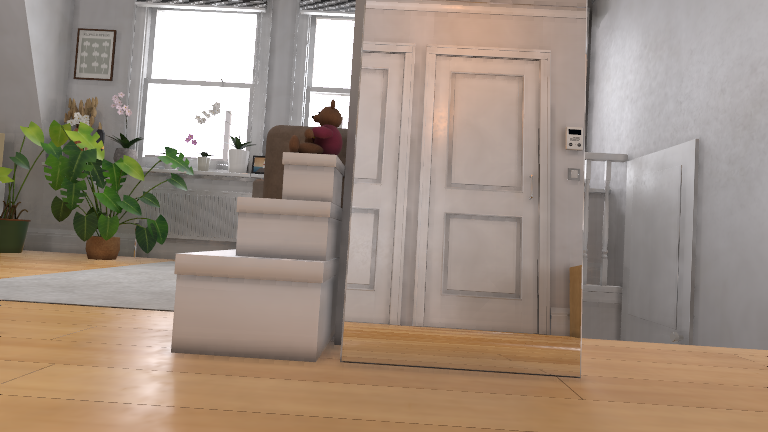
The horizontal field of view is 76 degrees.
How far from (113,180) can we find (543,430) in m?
3.471

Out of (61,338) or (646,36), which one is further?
(646,36)

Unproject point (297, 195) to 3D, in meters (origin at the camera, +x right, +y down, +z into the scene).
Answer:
(-0.200, -0.047, 1.145)

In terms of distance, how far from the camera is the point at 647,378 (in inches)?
43.24

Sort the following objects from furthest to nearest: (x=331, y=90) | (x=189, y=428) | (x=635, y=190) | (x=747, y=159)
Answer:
1. (x=331, y=90)
2. (x=635, y=190)
3. (x=747, y=159)
4. (x=189, y=428)

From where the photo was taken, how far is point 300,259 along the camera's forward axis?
1.129m

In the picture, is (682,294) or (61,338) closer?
(61,338)

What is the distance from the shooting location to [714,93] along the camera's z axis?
245.6 cm

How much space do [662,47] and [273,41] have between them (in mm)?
2932

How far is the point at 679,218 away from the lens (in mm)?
2651

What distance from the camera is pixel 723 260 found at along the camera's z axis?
231.6 cm

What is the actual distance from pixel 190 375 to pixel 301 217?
400mm

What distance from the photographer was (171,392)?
821mm

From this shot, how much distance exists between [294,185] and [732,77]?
7.425 ft

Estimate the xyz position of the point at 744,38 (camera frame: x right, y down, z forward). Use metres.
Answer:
(1.642, -0.809, 2.260)

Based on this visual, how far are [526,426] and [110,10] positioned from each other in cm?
482.8

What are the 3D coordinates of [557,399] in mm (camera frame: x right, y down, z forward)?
(317, 336, 908)

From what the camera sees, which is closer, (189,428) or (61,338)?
(189,428)

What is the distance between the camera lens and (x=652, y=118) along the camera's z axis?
3.053 metres

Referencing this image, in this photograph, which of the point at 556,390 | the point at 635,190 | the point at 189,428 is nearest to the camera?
the point at 189,428

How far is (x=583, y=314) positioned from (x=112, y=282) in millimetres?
2781

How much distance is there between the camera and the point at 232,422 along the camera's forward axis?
71.0cm

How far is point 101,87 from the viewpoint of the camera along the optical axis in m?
4.243
